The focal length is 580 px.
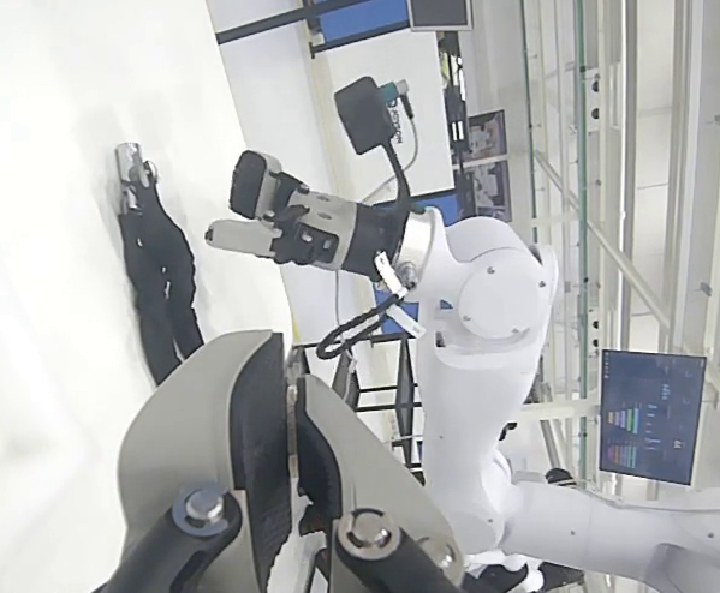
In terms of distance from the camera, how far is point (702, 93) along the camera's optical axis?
180.48 inches

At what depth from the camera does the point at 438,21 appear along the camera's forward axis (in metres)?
2.405

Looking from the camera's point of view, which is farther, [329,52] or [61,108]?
[329,52]

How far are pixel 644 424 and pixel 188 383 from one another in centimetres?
385.4

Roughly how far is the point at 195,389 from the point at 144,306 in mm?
344

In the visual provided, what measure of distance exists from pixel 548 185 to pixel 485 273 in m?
5.410

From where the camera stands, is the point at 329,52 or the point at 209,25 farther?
the point at 329,52

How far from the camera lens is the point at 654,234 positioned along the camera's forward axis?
213.45 inches

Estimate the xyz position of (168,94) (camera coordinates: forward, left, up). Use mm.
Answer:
(550, 181, 193)

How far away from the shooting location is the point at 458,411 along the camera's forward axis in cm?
52.1

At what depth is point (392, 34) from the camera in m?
4.158

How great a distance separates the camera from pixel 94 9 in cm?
43.9

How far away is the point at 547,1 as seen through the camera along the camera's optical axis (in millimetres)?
4942

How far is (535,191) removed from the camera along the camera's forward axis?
5547 mm

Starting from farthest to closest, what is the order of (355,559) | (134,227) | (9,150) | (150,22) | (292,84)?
(292,84) → (150,22) → (134,227) → (9,150) → (355,559)

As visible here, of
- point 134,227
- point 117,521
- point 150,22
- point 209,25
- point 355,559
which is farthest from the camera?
point 209,25

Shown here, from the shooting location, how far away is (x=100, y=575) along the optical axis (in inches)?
13.04

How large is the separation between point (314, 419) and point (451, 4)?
2.531 m

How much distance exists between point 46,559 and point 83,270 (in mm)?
187

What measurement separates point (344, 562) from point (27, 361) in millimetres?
221

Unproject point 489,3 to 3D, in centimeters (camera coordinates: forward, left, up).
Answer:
(492.3, -100.2, 229.2)

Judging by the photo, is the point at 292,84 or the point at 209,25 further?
the point at 292,84

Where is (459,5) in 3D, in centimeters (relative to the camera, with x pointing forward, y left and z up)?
(234.5, -36.7, 108.9)
